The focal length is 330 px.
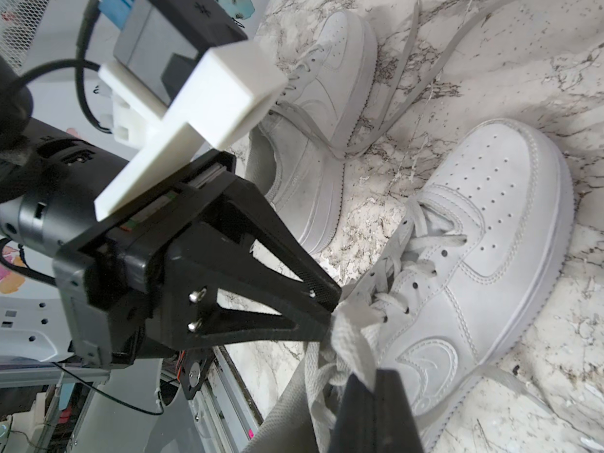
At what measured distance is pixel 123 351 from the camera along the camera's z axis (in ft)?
0.518

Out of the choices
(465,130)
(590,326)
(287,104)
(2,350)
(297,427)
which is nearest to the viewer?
(590,326)

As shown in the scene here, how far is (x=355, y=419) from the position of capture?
0.075 meters

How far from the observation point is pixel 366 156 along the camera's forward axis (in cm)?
35.3

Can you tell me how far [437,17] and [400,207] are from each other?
19.7 cm

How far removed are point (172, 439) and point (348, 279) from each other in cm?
37.8

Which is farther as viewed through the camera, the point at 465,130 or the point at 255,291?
the point at 465,130

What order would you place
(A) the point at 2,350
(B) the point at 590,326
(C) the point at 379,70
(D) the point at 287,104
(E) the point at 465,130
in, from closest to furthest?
1. (B) the point at 590,326
2. (E) the point at 465,130
3. (D) the point at 287,104
4. (C) the point at 379,70
5. (A) the point at 2,350

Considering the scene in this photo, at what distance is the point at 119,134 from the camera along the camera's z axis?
14.9cm

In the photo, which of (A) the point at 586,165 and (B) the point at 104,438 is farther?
(B) the point at 104,438

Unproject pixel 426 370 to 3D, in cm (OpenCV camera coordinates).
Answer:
(7.2, 7.7, 18.1)

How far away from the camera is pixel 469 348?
18.2 centimetres

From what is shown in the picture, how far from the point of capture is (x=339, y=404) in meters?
0.184

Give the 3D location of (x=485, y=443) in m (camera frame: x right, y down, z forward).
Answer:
(0.122, 0.134, 0.205)

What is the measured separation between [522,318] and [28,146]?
0.866 ft

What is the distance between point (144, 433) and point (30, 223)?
1.838 feet

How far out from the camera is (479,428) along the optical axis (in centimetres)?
21.0

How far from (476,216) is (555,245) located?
0.052m

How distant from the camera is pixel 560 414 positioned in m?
0.175

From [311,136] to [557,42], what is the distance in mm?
224

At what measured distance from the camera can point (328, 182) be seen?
0.355 meters

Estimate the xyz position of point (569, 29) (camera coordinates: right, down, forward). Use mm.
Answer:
(204, -141, 209)

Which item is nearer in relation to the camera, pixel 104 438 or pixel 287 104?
pixel 287 104
